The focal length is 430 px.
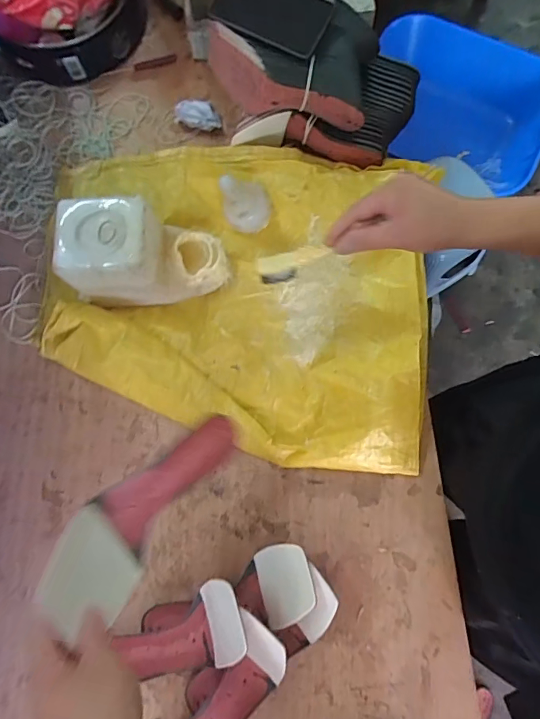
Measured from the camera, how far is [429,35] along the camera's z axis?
1.373m

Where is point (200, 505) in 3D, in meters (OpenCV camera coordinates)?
(-0.094, 0.198, 0.582)

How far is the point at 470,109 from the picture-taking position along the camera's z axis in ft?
4.701

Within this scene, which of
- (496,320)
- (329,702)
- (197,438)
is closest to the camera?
(197,438)

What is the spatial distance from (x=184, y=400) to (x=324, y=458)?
0.205 m

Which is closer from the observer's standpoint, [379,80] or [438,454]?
[438,454]

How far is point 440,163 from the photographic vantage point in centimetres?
117.0

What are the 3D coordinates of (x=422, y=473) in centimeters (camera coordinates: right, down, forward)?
(20.4, 15.3, 57.7)

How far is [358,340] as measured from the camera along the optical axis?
23.56 inches

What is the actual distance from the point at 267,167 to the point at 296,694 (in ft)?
2.303

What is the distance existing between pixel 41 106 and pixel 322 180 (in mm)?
501

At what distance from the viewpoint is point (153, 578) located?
56.1cm

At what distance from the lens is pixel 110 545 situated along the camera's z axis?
410mm

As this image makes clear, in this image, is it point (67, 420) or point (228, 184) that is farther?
point (67, 420)

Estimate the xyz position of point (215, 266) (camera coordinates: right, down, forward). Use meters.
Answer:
(-0.076, -0.131, 0.601)

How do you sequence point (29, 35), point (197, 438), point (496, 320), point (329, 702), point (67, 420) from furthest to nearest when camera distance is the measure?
point (496, 320)
point (29, 35)
point (67, 420)
point (329, 702)
point (197, 438)

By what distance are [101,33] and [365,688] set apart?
40.14 inches

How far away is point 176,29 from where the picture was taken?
747 mm

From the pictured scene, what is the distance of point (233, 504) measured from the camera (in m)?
0.581

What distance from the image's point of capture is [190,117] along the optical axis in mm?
685

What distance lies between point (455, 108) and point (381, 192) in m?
1.362

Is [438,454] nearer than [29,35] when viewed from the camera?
Yes

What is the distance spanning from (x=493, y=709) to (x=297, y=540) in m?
1.095
